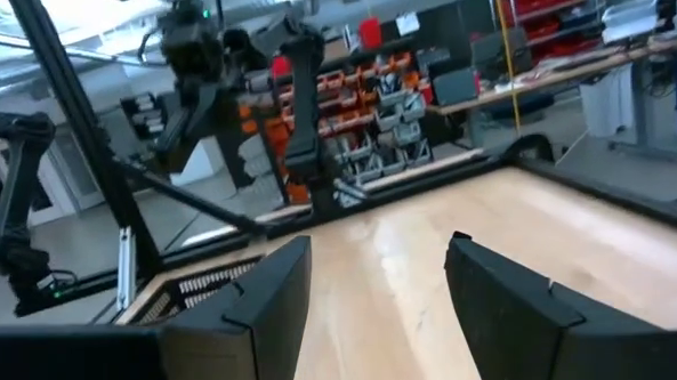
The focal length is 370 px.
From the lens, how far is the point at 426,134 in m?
2.317

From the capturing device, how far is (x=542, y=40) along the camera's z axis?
12.829ft

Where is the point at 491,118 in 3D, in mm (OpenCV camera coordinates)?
(1202, -565, 2866)

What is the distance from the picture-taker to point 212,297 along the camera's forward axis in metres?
0.067

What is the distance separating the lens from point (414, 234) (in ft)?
1.817

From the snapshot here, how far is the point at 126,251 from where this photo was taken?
0.665 meters

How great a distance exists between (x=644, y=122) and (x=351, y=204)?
2.832 metres

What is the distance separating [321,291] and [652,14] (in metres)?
2.706

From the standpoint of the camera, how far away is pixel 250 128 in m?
2.732

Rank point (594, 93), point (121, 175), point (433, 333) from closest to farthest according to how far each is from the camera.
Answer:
point (433, 333)
point (121, 175)
point (594, 93)

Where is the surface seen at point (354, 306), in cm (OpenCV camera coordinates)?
(1.9, 13.4, 42.5)

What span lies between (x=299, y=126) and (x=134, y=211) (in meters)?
0.347

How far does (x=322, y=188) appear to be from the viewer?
71.2 centimetres

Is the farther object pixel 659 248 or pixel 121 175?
pixel 121 175

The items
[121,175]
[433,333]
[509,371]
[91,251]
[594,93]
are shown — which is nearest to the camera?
[509,371]

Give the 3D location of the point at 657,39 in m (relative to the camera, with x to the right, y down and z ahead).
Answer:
(1.918, -0.908, 2.169)

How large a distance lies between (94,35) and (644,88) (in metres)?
4.836

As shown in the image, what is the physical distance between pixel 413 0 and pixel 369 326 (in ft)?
13.273

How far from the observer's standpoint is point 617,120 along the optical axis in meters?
2.916

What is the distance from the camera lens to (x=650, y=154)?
8.046 ft

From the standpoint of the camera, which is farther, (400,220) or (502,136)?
(502,136)

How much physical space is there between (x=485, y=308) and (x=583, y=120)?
158.96 inches

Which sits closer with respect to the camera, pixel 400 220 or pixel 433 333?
pixel 433 333
